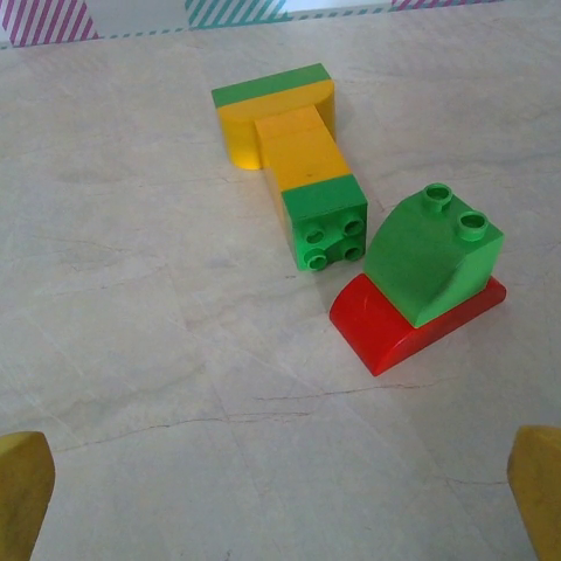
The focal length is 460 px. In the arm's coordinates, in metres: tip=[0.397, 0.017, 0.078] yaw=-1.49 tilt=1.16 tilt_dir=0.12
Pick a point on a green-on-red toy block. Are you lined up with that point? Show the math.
Green-on-red toy block: at (418, 281)
Spot straight below the gripper: (301, 529)
Error right in the image ≈ 0.043 m
Error up in the image ≈ 0.064 m
Image right, in the arm's axes = (cos(yaw), sin(yaw)) = (cos(-1.49), sin(-1.49)) = (0.081, -0.997)
Image up, in the arm's axes = (-sin(yaw), cos(yaw)) = (0.997, 0.081)
Move = error right · image right + error up · image up = 0.043 · (0.081, -0.997) + 0.064 · (0.997, 0.081) = (0.067, -0.038) m
Target = tip + move = (0.397, 0.017) + (0.067, -0.038) = (0.464, -0.021) m
Distance to move = √(0.067² + (-0.038)²) = 0.077 m
Lined up (within 0.02 m)? 0.077 ≥ 0.02, so no
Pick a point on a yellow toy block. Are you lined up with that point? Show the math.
Yellow toy block: at (296, 152)
Spot straight below the gripper: (301, 529)
Error right in the image ≈ 0.006 m
Error up in the image ≈ 0.146 m
Image right, in the arm's axes = (cos(yaw), sin(yaw)) = (cos(-1.49), sin(-1.49)) = (0.081, -0.997)
Image up, in the arm's axes = (-sin(yaw), cos(yaw)) = (0.997, 0.081)
Move = error right · image right + error up · image up = 0.006 · (0.081, -0.997) + 0.146 · (0.997, 0.081) = (0.146, 0.006) m
Target = tip + move = (0.397, 0.017) + (0.146, 0.006) = (0.543, 0.023) m
Distance to move = √(0.146² + 0.006²) = 0.146 m
Lined up (within 0.02 m)? 0.146 ≥ 0.02, so no
